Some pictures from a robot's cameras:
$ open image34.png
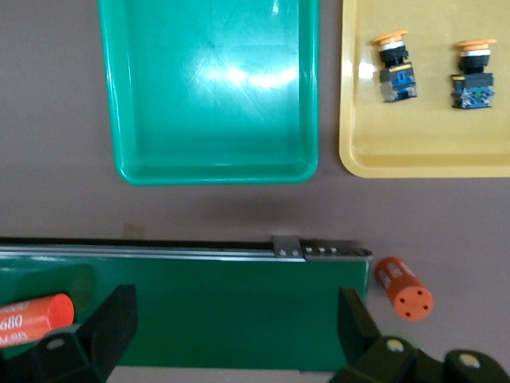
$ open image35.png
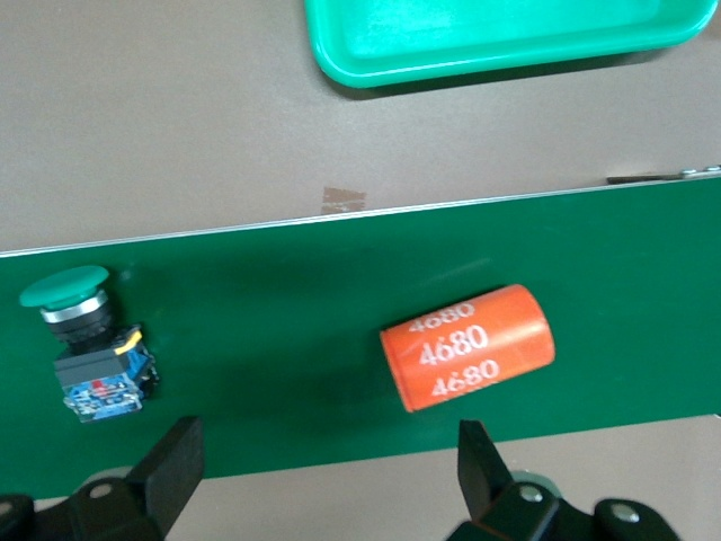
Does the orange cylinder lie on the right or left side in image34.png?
Right.
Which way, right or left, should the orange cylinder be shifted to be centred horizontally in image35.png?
Left.
